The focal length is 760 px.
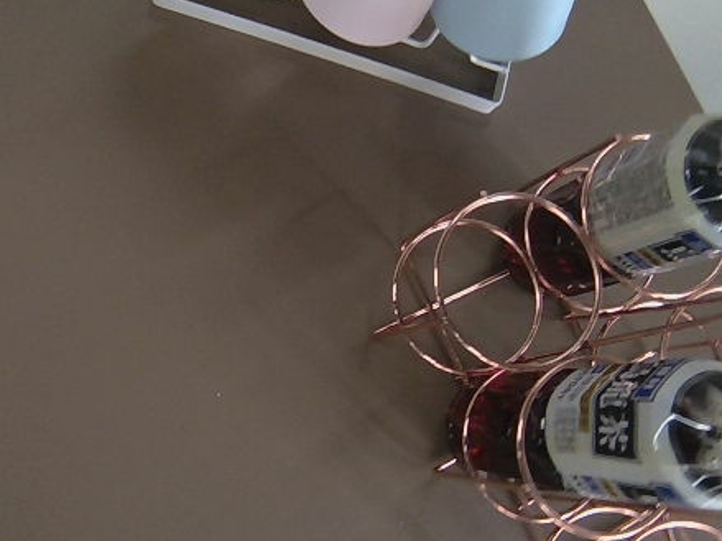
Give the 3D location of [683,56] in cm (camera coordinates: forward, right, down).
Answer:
(72.9, 29.3, -19.4)

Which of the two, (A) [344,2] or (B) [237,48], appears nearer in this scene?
(A) [344,2]

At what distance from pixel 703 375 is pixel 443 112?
255 mm

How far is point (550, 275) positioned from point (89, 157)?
297 mm

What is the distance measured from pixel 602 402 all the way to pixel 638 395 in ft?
0.070

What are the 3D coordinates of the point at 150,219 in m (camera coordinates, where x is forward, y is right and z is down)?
(0.446, -0.124, -0.030)

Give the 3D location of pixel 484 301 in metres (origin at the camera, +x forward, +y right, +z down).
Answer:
(0.508, 0.080, 0.021)

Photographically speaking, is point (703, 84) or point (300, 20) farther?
point (703, 84)

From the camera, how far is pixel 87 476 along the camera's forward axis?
0.410m

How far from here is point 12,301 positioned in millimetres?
413

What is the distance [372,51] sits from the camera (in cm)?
50.5

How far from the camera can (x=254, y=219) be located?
46.7 centimetres

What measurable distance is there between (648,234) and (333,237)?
0.593ft

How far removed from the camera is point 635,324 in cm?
54.4

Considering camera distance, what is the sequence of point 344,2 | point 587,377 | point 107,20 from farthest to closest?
1. point 107,20
2. point 587,377
3. point 344,2

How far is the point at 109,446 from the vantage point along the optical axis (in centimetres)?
41.7

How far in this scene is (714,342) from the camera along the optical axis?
1.806 ft

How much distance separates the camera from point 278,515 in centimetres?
44.1

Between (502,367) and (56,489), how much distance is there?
0.901ft

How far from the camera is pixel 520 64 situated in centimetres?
54.8

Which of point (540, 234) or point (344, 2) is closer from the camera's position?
point (344, 2)

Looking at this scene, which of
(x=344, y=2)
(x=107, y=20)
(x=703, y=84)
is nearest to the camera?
(x=344, y=2)

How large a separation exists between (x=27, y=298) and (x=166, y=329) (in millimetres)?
79
